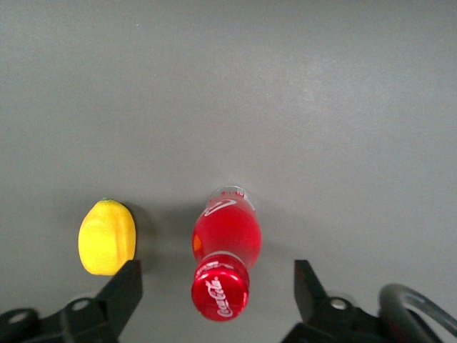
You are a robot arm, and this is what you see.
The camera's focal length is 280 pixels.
How long would a straight line from the yellow lemon at x=107, y=241 to the bottle at x=227, y=235 be?
[a] 0.158 meters
[b] 0.305 meters
Answer: a
What's the distance from my viewpoint to the yellow lemon?
[a] 0.067 meters
[b] 0.263 meters
[c] 0.133 meters
[d] 0.034 meters
Answer: b
Estimate how far from the lens the bottle is.
[a] 0.240 meters
[b] 0.162 meters
[c] 0.357 meters
Answer: b
Roughly how long would you say the yellow lemon is?
[a] 0.074 meters
[b] 0.043 meters
Answer: a
